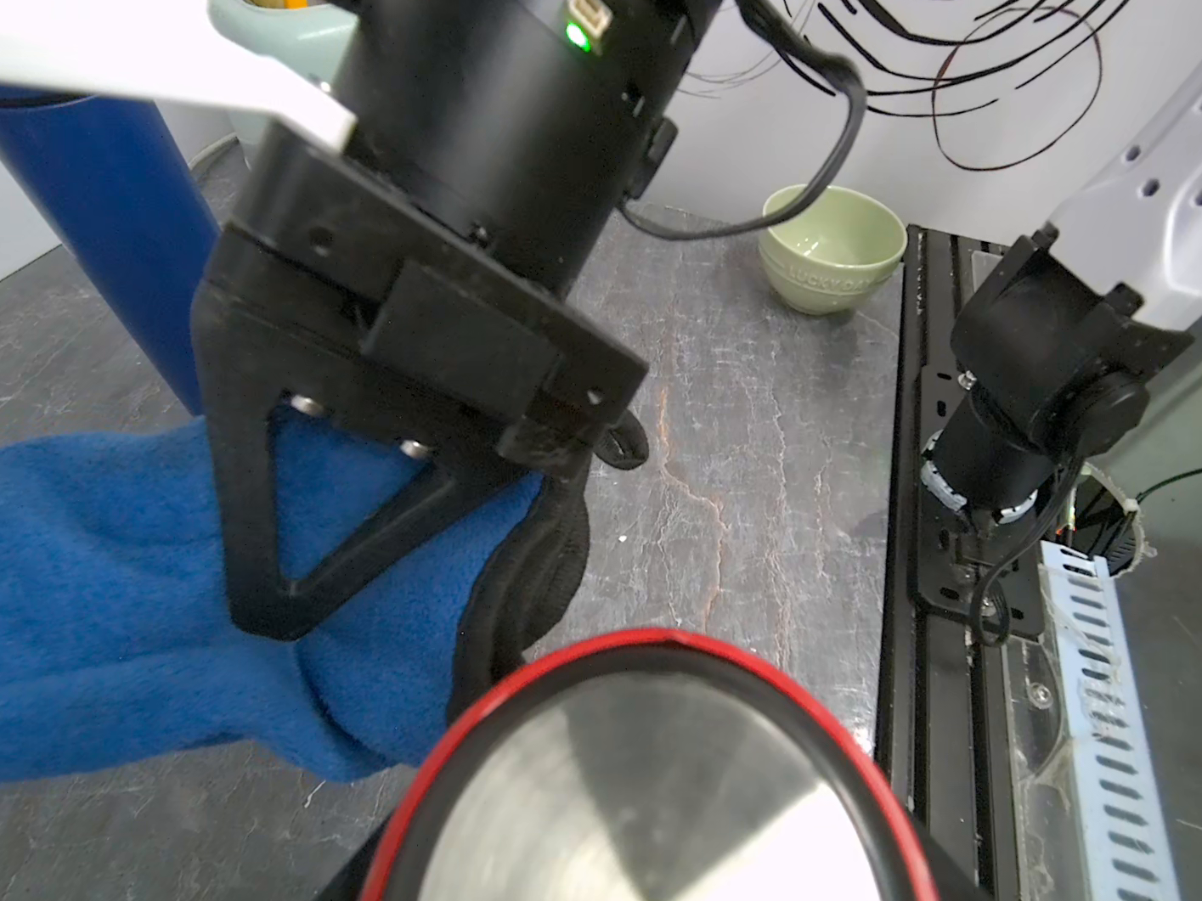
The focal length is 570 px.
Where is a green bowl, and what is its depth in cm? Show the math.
Location: (844, 225)
Opposite edges: (775, 290), (893, 214)
Span in the image = √((893 - 775)² + (290 - 214)²) = 140 px
Real span ≈ 12.0 cm
Depth = focal length × real span / span in the image = 570 × 12.0 / 140 = 48.9 cm
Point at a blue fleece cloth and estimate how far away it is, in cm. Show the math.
Location: (40, 646)
Opposite edges: (177, 430), (191, 747)
Span in the image = √((191 - 177)² + (747 - 430)²) = 317 px
Real span ≈ 6.1 cm
Depth = focal length × real span / span in the image = 570 × 6.1 / 317 = 11.0 cm
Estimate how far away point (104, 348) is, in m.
0.42
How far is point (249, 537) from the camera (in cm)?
12.2
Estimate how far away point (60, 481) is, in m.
0.12
